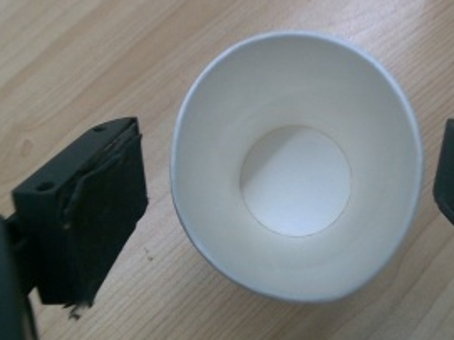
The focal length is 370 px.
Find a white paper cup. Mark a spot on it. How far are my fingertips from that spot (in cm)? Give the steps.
Where the fingertips would meet: pixel (300, 149), depth ≈ 11.2 cm
White paper cup: pixel (295, 171), depth ≈ 17.8 cm
Forward = object depth − fingertip depth = 17.8 − 11.2 = 6.6 cm
Right of the fingertips ≈ 0.4 cm
Down from the fingertips ≈ 1.2 cm
Straight-line distance = √(forward² + right² + down²) = √(6.6² + 0.4² + 1.2²) = 6.7 cm
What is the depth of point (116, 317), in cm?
17.2
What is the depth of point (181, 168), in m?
0.106
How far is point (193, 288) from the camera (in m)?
0.172
